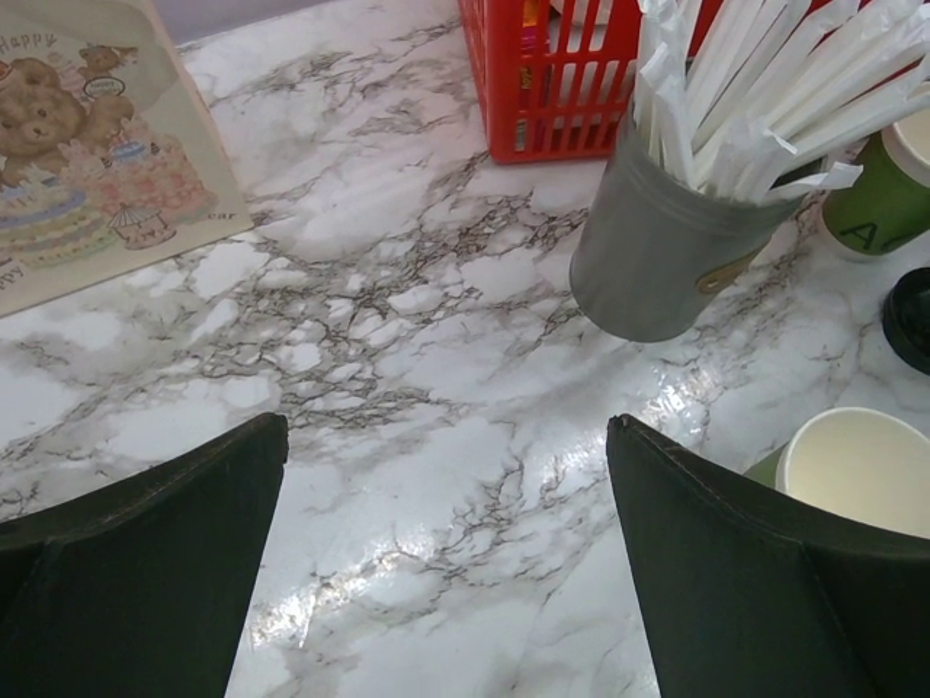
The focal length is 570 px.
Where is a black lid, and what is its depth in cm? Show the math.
Position in the image: (906, 316)
Opposite edges: (906, 275), (906, 361)
Apparent span = 361 − 275 = 86 px
Physical span ≈ 6.7 cm
Depth = focal length × physical span / apparent span = 570 × 6.7 / 86 = 44.4 cm
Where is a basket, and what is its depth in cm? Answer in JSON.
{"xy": [554, 83], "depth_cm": 39.0}
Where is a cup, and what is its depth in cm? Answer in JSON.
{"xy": [858, 464], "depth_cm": 30.2}
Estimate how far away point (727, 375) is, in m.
0.409
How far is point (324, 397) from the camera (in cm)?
39.2
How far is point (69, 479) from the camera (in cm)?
36.3
